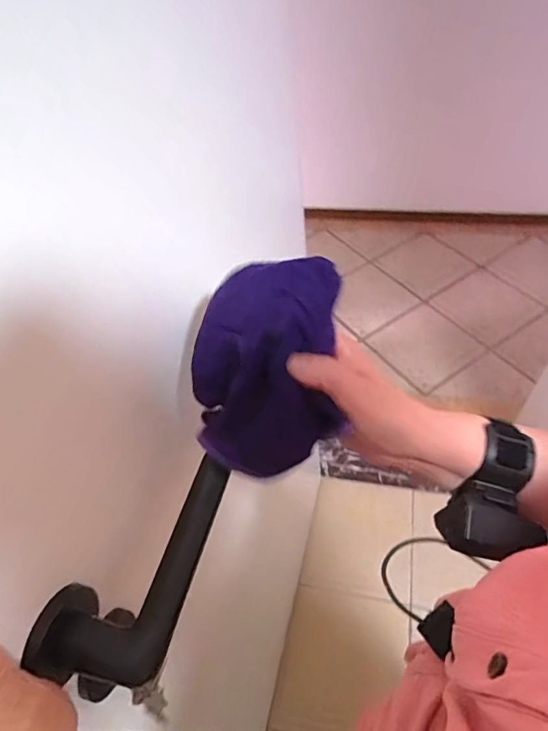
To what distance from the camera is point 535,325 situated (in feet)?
5.086

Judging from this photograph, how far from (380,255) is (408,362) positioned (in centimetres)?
56.7

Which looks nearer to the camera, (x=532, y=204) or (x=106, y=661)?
(x=106, y=661)

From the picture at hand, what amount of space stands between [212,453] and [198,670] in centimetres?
63.6

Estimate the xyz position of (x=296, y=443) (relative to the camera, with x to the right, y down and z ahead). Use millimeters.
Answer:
(14, 49, 297)

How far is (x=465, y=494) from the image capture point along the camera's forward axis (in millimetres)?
313

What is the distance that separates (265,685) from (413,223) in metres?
1.656

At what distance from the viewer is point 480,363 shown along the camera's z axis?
4.920 feet

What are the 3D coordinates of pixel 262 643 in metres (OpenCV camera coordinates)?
(-0.020, 0.482, 0.813)

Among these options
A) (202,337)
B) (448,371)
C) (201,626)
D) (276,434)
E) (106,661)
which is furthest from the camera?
(448,371)

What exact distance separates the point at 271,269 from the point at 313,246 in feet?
5.562

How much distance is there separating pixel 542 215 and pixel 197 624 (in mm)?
1836

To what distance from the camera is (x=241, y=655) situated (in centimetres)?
79.3

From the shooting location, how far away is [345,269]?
188.5cm

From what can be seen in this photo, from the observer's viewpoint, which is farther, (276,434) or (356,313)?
(356,313)

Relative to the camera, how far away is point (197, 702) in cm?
72.9

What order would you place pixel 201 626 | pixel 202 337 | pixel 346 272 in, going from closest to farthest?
pixel 202 337 < pixel 201 626 < pixel 346 272

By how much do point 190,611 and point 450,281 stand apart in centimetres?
143.0

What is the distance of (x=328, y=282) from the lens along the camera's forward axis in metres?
0.286

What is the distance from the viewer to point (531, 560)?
27.6cm

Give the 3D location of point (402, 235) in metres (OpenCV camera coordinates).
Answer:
(0.513, -0.518, 1.879)

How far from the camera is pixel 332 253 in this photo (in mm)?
1968
